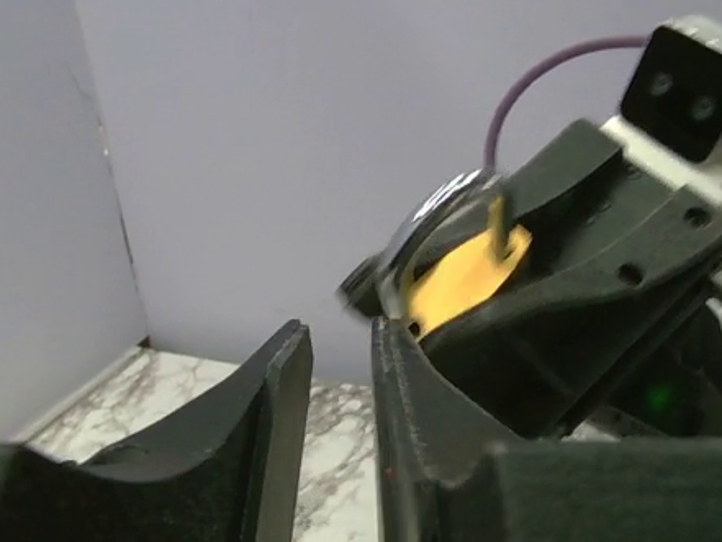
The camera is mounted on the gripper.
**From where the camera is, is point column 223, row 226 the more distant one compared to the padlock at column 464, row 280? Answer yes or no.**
Yes

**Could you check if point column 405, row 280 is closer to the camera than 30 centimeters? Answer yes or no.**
Yes

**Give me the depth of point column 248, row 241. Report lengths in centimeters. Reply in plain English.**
Point column 248, row 241 is at a depth of 92.7 centimeters.

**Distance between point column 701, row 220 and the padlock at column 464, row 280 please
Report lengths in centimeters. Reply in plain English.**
The 3D distance between point column 701, row 220 and the padlock at column 464, row 280 comes to 9.3 centimeters.

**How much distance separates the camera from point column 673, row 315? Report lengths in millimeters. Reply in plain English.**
Seen from the camera, point column 673, row 315 lies at a depth of 218 millimeters.

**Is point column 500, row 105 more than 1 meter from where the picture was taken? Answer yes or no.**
No

